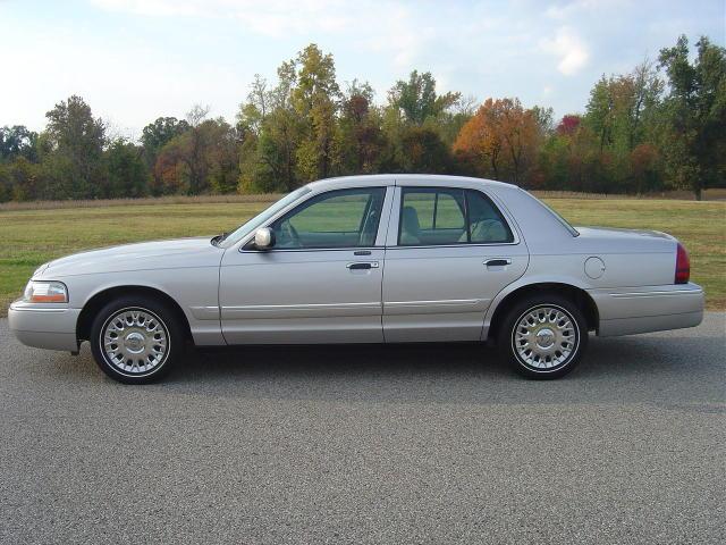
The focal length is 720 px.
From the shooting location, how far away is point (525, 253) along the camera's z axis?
18.8 feet

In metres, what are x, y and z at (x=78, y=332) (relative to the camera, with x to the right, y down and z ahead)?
(-2.26, 0.47, 5.75)

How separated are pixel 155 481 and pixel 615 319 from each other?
3.79 meters

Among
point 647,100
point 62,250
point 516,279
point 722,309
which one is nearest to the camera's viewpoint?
point 516,279

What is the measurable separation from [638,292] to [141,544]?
4.25 meters

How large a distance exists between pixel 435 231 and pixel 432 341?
887 mm

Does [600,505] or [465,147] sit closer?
[600,505]

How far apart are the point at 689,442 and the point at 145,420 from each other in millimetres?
3471

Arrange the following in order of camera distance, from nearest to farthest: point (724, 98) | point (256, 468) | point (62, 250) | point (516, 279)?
point (256, 468)
point (516, 279)
point (62, 250)
point (724, 98)

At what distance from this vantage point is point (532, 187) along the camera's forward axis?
2889 inches

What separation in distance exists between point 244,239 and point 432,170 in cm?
6710

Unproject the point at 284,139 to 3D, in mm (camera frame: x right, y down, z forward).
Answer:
(-7642, -12920, 70062)

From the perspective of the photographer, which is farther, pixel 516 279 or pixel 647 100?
pixel 647 100

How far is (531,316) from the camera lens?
576cm

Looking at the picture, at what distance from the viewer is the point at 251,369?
6160 mm

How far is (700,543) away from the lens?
3.18 metres

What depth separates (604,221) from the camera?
28.5 m

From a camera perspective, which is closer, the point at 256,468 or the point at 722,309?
the point at 256,468

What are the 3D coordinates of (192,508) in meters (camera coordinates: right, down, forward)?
(-0.84, 1.15, 3.54)

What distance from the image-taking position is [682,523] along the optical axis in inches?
132

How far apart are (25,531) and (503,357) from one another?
3.70 metres

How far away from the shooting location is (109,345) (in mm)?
5672

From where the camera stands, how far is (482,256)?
5715 mm
